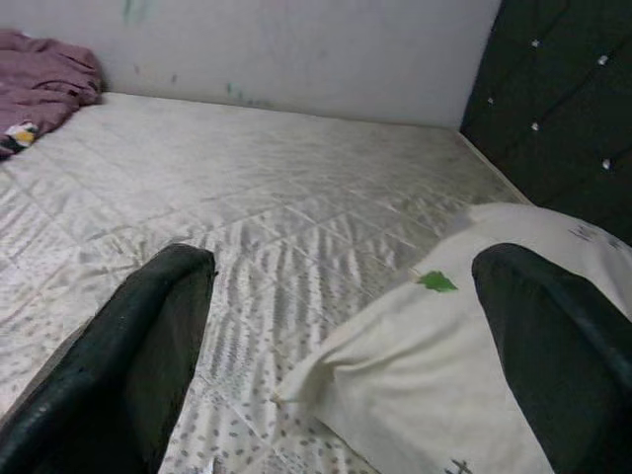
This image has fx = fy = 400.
The photo places the pillow seen at (464, 365) at a depth of 37 centimeters.
Between the point at (623, 222) and the point at (174, 416), the greater distance from the camera belongs to the point at (623, 222).
Of the two, the point at (93, 76) and the point at (262, 267), the farther is the point at (93, 76).
